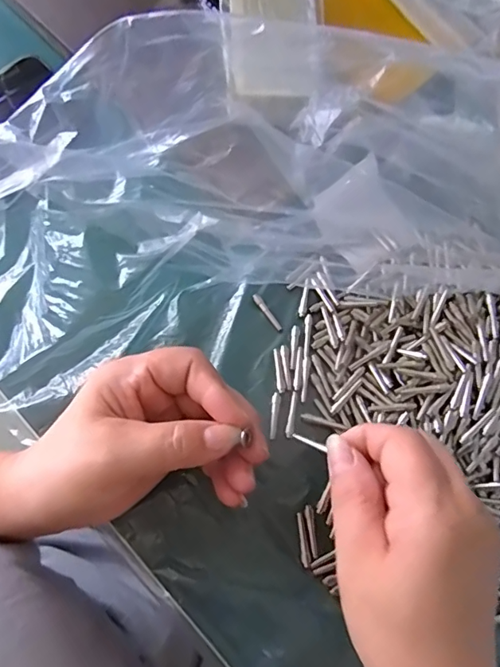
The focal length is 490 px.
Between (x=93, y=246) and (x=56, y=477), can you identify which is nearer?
(x=56, y=477)

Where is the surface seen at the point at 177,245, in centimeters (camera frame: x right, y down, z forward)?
(-4.1, -5.0, 27.5)

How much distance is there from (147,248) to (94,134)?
64 mm

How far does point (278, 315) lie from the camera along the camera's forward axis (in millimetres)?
328

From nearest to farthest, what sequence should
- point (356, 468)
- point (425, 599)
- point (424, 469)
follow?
point (425, 599) < point (424, 469) < point (356, 468)

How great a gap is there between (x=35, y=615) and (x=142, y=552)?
6.6 centimetres

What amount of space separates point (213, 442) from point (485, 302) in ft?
0.649

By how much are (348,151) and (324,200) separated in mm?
35

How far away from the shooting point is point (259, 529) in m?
0.290

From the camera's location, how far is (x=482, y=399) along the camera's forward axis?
29.7 cm

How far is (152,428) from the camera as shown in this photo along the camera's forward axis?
0.236 meters

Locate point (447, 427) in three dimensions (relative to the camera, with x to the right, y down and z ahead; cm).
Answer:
(12.0, 5.7, 29.6)

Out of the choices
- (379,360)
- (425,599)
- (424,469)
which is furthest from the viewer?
(379,360)

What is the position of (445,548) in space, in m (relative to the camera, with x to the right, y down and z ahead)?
(0.077, 0.085, 0.192)

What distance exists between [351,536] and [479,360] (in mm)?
145

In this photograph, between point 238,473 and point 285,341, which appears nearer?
point 238,473

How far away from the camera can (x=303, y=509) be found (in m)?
0.292

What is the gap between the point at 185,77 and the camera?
23.9cm

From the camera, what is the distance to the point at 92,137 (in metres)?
0.253

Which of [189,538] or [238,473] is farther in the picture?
[189,538]

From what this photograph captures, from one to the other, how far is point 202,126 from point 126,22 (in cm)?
6.4

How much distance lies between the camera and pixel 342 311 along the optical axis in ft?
1.080

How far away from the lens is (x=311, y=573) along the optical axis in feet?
0.927
